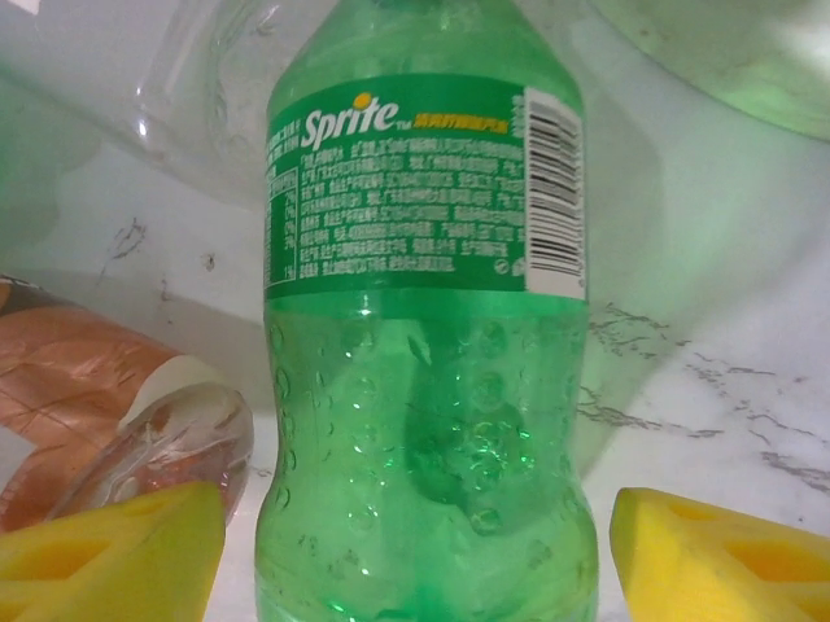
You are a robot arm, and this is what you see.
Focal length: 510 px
(1) If the green Sprite bottle at [422, 389] got shoved toward the copper-orange labelled bottle at [79, 389], would it move to the right from the camera's view?
Solution: No
(2) Working rightmost-first in the camera view, which should be grasped before the other, the green Sprite bottle at [422, 389] or the copper-orange labelled bottle at [79, 389]?
Solution: The green Sprite bottle
